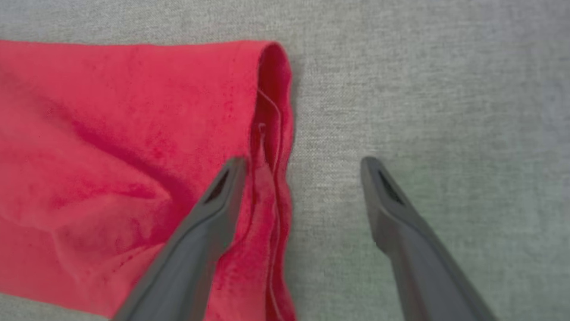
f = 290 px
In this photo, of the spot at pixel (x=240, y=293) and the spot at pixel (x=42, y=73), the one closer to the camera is the spot at pixel (x=240, y=293).
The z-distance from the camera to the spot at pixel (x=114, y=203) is 13 cm.
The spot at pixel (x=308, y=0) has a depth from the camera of 12 cm.
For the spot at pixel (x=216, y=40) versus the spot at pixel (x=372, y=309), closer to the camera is the spot at pixel (x=372, y=309).
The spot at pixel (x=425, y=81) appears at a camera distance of 11 cm.
